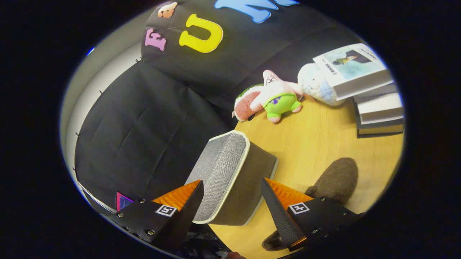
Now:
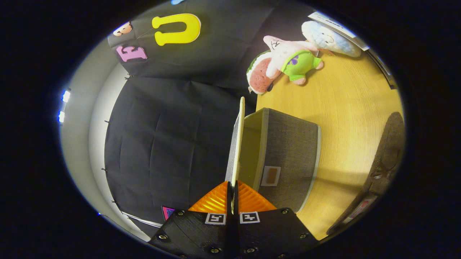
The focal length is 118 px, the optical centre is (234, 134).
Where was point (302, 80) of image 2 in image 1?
[276, 119]
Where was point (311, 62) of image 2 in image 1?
[290, 105]
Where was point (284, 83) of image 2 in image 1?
[263, 117]
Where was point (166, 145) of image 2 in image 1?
[141, 137]
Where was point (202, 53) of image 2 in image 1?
[210, 68]
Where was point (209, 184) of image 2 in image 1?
[167, 185]
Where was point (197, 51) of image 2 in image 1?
[207, 64]
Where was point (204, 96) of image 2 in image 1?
[192, 105]
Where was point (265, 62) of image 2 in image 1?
[254, 94]
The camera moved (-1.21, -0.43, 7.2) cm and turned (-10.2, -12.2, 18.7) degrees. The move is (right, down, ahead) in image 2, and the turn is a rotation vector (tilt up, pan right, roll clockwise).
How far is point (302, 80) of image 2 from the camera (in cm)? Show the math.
In image 1: (276, 119)
Lens distortion: too large to triangulate
Depth by eye ≈ 28.7 cm
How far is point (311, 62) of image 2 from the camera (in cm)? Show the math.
In image 1: (290, 105)
Lens distortion: too large to triangulate
Depth by eye ≈ 21.7 cm
